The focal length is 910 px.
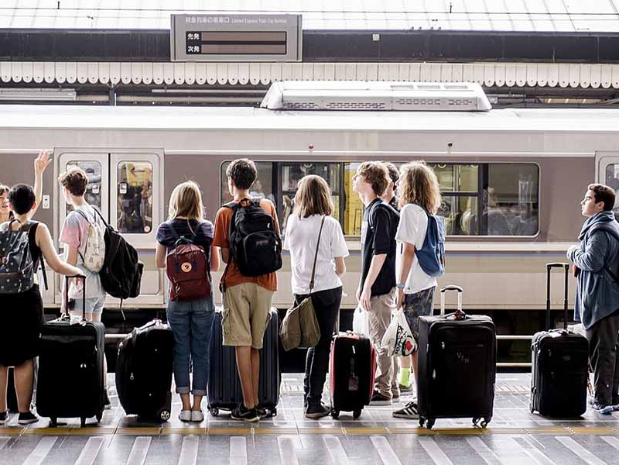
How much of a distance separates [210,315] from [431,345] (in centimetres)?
150

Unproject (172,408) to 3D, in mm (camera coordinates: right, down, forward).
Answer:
(-1000, 1289, 6631)

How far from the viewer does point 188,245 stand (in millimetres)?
5979

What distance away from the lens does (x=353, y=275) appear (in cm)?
977

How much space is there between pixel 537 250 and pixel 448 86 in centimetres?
209

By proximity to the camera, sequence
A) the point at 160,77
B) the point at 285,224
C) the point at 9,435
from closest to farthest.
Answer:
the point at 9,435, the point at 285,224, the point at 160,77

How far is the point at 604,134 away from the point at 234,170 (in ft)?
17.5

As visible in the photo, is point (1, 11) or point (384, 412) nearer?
point (384, 412)

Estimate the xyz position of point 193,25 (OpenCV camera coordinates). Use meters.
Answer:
(-1.21, -2.16, 9.50)

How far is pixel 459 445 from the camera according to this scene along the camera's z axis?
5744mm

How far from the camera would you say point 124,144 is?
969cm

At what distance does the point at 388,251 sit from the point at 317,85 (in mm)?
4098

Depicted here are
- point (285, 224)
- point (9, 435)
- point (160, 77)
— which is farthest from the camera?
point (160, 77)

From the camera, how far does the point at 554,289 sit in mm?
9889

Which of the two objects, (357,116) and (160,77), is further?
(160,77)

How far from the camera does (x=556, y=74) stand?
1240cm

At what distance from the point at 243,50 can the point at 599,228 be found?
451 cm

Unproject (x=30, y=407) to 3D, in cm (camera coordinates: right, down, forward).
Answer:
(-191, 120, 620)

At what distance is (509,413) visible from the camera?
6.65m

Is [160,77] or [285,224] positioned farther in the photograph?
[160,77]

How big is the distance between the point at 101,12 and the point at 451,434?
9614 mm

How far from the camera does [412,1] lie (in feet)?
45.1

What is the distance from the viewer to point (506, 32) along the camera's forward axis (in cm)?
973
